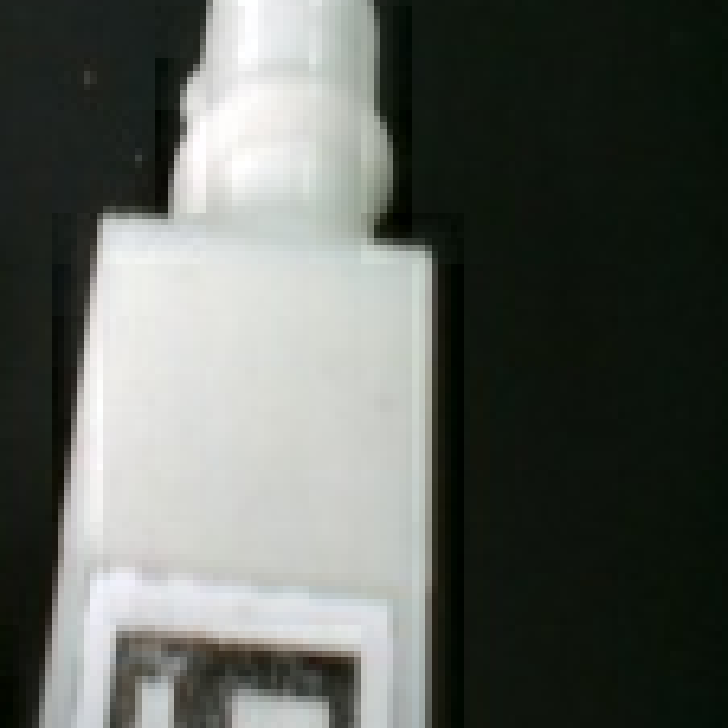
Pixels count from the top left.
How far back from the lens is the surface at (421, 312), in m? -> 0.089 metres
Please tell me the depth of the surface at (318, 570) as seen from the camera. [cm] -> 8.2 centimetres
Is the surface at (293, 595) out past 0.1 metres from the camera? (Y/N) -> N
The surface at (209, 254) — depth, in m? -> 0.089 metres
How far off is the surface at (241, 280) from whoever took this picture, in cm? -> 8.9 centimetres
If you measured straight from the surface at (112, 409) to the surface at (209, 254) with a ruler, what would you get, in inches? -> 0.4 inches
